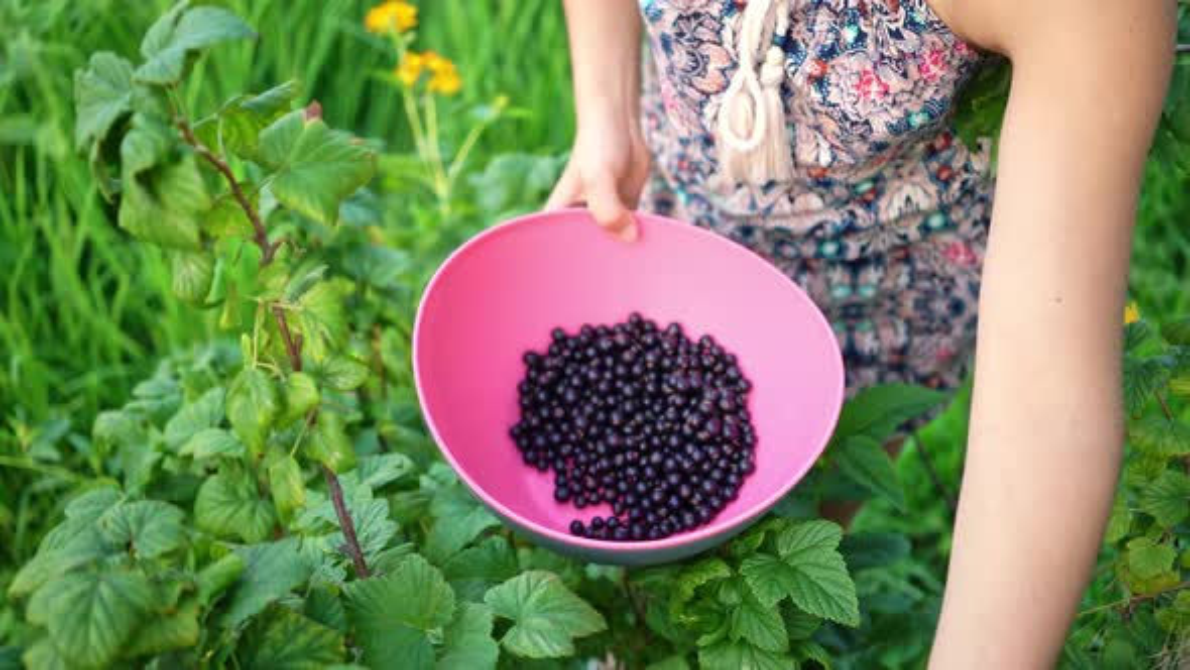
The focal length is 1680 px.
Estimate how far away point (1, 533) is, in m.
1.212
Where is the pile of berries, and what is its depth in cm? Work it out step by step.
Position in the image: (638, 426)
Edge pixels: (525, 378), (751, 473)
Size in pixels = √((751 − 525)² + (473 − 378)²) = 245 px
Actual size ≈ 14.9 cm
Depth = focal length × actual size ÷ size in pixels = 1680 × 14.9 ÷ 245 = 102.2 cm
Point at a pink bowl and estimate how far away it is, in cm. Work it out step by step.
Position in the image: (604, 291)
Edge pixels: (414, 344), (842, 376)
Size in pixels = √((842 − 414)² + (376 − 344)²) = 429 px
Actual size ≈ 26.3 cm
Depth = focal length × actual size ÷ size in pixels = 1680 × 26.3 ÷ 429 = 103.0 cm
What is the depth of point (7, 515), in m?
1.191
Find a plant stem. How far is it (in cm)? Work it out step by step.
Position in the image: (279, 323)
Edge pixels: (178, 114), (368, 574)
Size in pixels = √((368 − 178)² + (574 − 114)²) = 498 px
Actual size ≈ 24.6 cm
Depth = focal length × actual size ÷ size in pixels = 1680 × 24.6 ÷ 498 = 83.0 cm
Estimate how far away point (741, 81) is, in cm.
94.7
